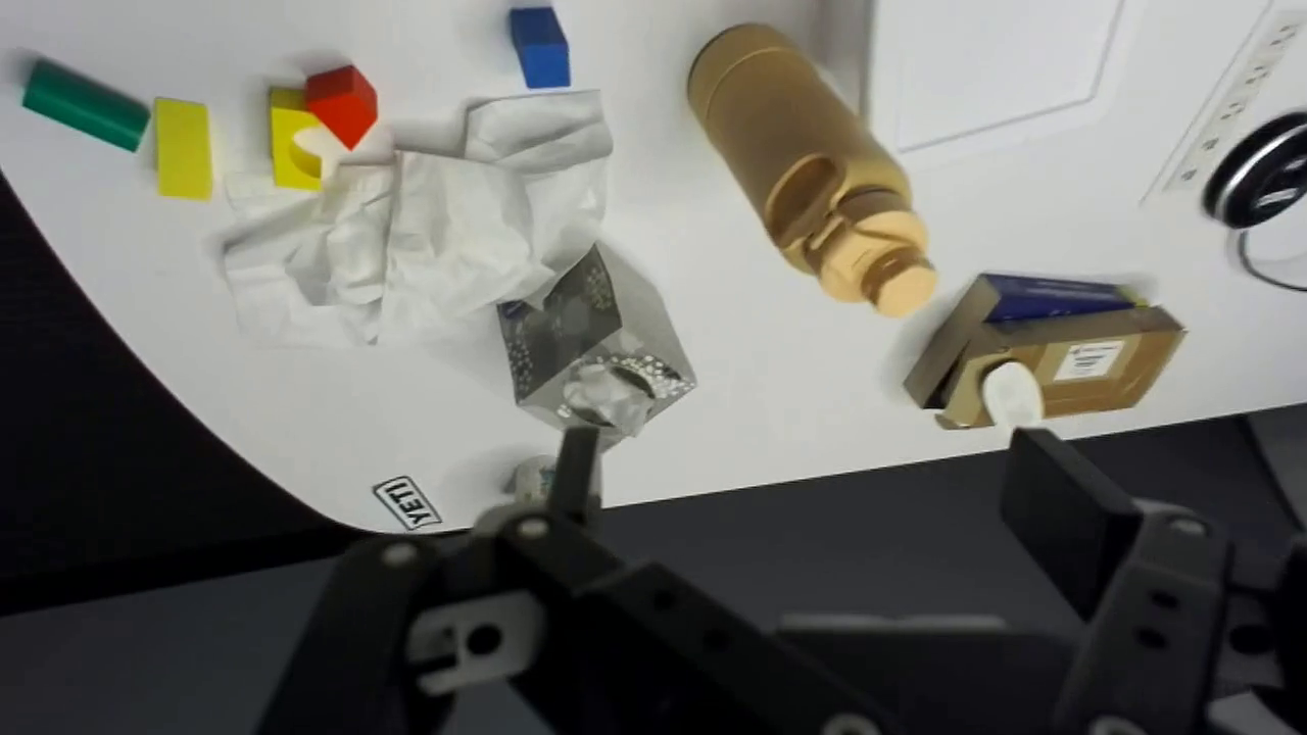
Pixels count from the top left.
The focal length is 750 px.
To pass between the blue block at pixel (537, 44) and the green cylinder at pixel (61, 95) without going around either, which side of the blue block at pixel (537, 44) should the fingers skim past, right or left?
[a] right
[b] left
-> [b] left
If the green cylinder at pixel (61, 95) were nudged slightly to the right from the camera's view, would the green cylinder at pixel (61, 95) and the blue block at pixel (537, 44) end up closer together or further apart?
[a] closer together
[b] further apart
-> [a] closer together
